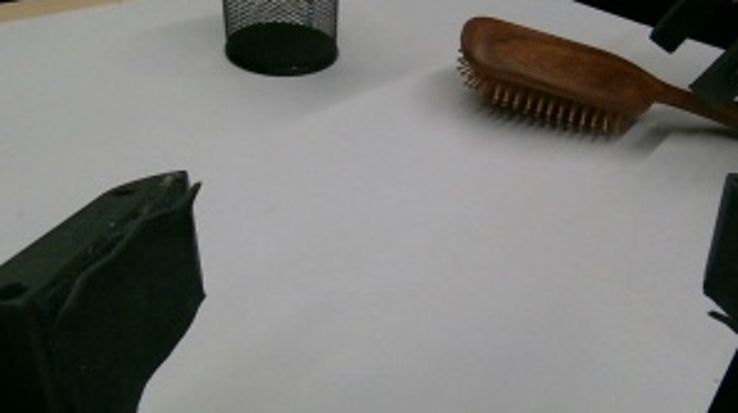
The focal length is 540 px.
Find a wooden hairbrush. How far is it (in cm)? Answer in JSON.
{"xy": [551, 77], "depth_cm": 33.0}
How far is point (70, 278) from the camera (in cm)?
6.2
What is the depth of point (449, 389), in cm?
20.0
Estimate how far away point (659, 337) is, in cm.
23.1
